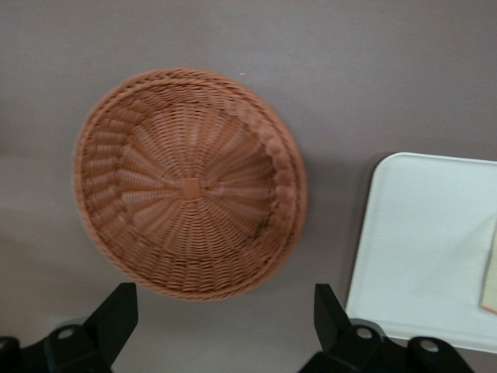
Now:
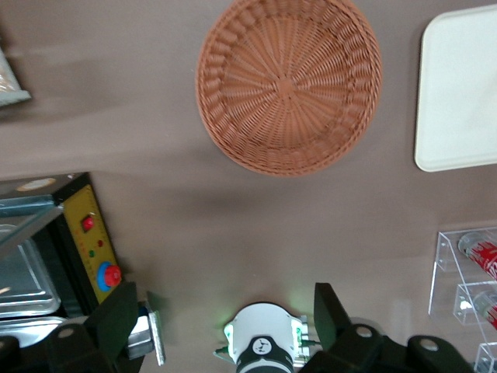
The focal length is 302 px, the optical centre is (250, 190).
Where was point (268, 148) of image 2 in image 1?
[162, 253]
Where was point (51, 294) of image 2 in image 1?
out of view
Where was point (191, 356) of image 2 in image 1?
out of view
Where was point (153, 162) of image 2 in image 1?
[31, 228]
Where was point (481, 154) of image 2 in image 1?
[432, 327]
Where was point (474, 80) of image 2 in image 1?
[434, 238]
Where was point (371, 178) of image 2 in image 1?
[289, 318]
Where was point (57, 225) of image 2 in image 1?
out of view
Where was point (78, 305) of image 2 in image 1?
out of view
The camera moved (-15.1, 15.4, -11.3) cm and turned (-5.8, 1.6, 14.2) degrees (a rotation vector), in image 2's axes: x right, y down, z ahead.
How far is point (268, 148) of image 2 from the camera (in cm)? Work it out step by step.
Same point in image 1: (162, 253)
Lens distortion: small
Without the rotation = (162, 253) rotated by (5.8, -1.6, -14.2) degrees = (169, 243)
Disparity in x = 169 - 268 = -99 px
Pixels from centre = 169 - 250 = -81 px
Depth = (focal length * move right - pixels from centre * move ahead) / disparity = (302 * (-15.1) - (-81) * (-11.3)) / (-99) = (-4560.2 - 915.3) / (-99) = -5475.5 / (-99) = 55.3 cm
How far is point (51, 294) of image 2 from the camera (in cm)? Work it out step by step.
Same point in image 1: out of view, so can't triangulate
Estimated depth ≈ 59.1 cm
